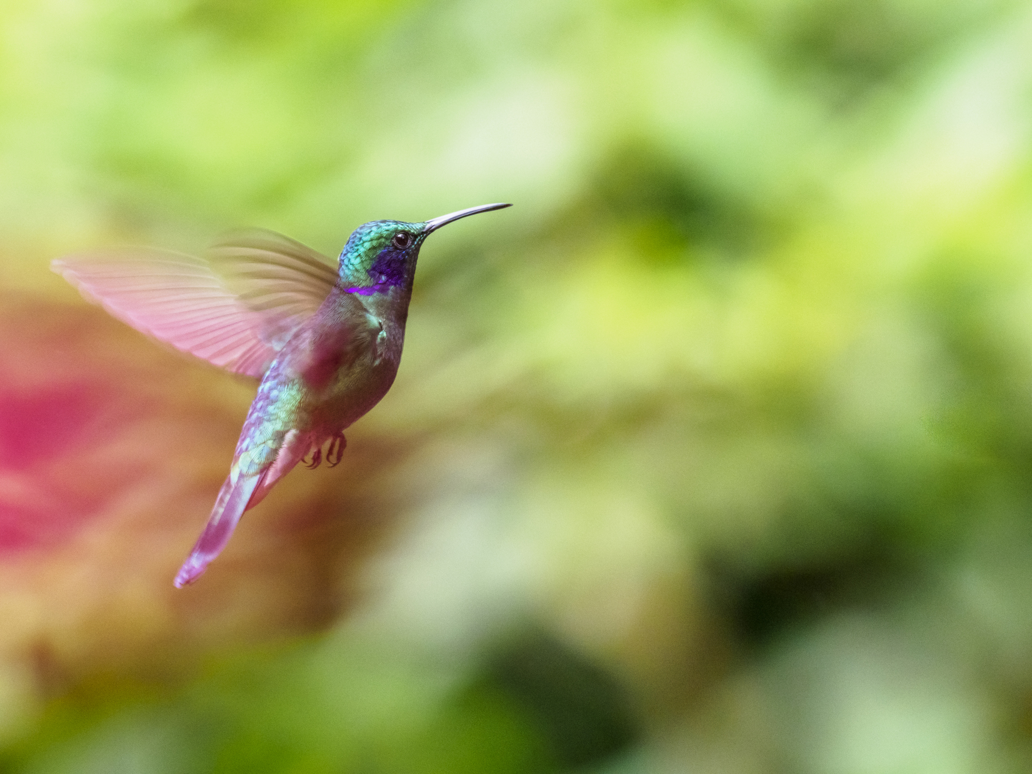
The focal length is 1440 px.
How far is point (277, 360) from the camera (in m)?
0.24
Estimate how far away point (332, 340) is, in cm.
22.8
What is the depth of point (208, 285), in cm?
24.5
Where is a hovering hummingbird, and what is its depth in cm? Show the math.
Location: (273, 337)
Endpoints: (115, 316), (505, 204)
Apparent size = √((505 − 115)² + (316 − 204)²) = 406 px
Real size ≈ 6.5 cm
Distance from the camera = focal length × real size ÷ apparent size = 1440 × 6.5 ÷ 406 = 23.1 cm
